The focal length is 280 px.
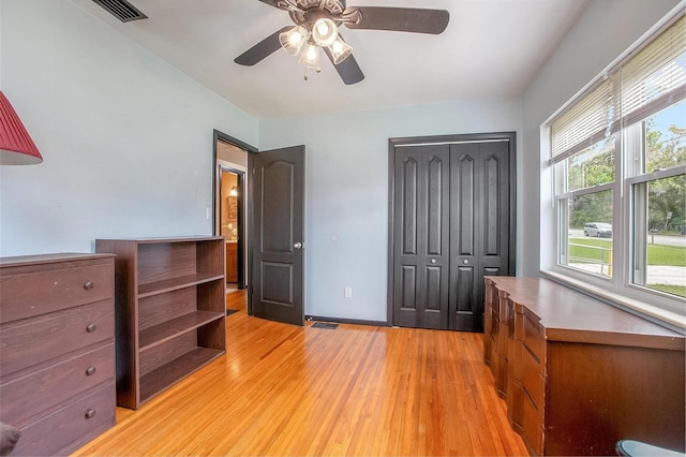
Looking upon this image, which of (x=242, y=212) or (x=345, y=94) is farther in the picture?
(x=242, y=212)

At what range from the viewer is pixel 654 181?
1426 mm

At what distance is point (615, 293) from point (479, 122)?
7.09 feet

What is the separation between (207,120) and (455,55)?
237 centimetres

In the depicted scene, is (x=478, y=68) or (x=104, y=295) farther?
(x=478, y=68)

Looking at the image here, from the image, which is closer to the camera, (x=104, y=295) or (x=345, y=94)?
(x=104, y=295)

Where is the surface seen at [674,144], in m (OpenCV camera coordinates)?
(1.52, -0.39, 1.31)

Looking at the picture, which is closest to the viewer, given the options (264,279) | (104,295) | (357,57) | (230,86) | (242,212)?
(104,295)

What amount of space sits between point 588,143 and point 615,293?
99cm

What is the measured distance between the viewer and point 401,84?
9.21ft

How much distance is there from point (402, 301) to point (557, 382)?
2.15m

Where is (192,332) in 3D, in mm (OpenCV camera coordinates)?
(-1410, 968, 2668)

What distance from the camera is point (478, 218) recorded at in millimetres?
3145

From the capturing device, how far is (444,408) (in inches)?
72.3

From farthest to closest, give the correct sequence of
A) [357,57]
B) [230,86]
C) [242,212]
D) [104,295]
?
1. [242,212]
2. [230,86]
3. [357,57]
4. [104,295]

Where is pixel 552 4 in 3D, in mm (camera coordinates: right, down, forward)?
(1297, -1383, 1764)

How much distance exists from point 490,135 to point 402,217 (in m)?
1.29

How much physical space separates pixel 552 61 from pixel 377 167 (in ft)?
5.92

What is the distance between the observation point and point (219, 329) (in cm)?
264

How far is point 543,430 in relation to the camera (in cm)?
123

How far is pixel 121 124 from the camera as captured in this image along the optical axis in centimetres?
206

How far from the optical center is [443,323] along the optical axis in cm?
324

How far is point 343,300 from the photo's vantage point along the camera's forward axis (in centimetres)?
354
